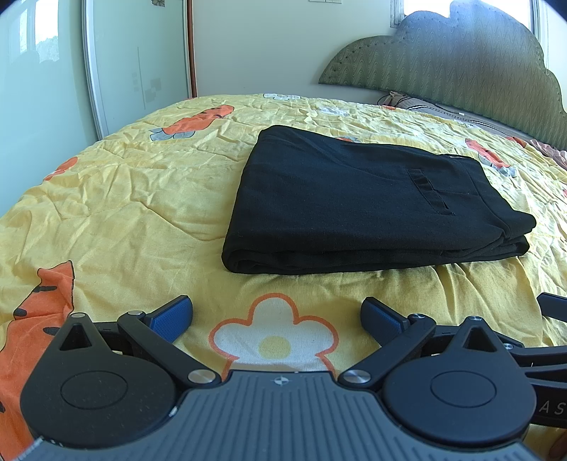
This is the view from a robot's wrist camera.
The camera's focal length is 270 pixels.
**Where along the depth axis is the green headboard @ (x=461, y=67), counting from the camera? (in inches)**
Estimated at 38 inches.

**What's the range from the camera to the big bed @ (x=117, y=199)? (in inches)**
That's 9 inches.

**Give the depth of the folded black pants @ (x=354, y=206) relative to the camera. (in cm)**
19 centimeters or so.

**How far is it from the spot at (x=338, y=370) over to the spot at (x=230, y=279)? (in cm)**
Approximately 9 centimeters.

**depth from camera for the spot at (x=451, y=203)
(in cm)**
It's 19 centimeters away.

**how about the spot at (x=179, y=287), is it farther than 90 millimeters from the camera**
yes

